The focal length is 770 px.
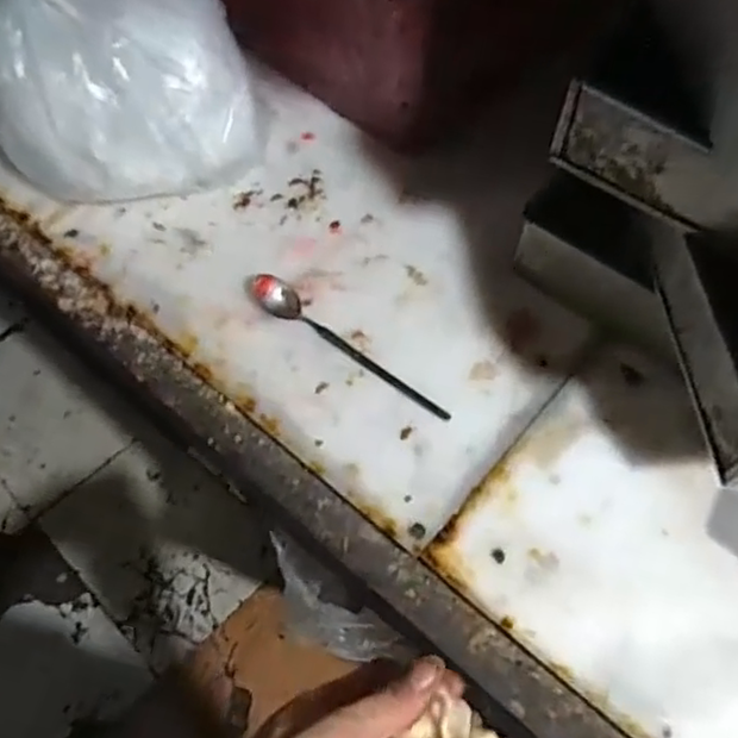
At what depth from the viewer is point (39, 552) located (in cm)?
135.0

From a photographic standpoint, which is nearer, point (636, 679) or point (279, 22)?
point (636, 679)

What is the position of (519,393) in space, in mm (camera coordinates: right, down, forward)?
(109, 18, 572)

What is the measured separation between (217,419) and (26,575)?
96.7cm

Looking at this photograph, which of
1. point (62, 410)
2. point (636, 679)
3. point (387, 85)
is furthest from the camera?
point (62, 410)

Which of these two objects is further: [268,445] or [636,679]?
[268,445]

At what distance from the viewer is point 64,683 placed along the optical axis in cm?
127.0

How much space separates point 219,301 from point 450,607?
0.28m

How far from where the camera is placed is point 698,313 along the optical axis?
477mm

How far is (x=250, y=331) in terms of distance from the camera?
23.00 inches

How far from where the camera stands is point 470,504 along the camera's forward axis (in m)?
0.53

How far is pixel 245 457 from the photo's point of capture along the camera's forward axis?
21.98 inches

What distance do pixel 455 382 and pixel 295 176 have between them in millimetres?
238

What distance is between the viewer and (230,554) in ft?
4.54

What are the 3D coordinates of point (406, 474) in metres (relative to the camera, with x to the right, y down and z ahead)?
(0.025, 0.074, 0.539)

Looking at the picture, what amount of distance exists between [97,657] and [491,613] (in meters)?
1.01

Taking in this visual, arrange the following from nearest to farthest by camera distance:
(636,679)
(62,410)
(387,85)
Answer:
1. (636,679)
2. (387,85)
3. (62,410)

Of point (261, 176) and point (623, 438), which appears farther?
point (261, 176)

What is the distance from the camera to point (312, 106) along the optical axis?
2.311 feet

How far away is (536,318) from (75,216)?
1.283 ft

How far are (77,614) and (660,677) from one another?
1.09 m

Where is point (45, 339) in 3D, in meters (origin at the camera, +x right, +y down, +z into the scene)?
(-0.690, -0.062, 1.594)

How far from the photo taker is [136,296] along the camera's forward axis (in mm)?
601
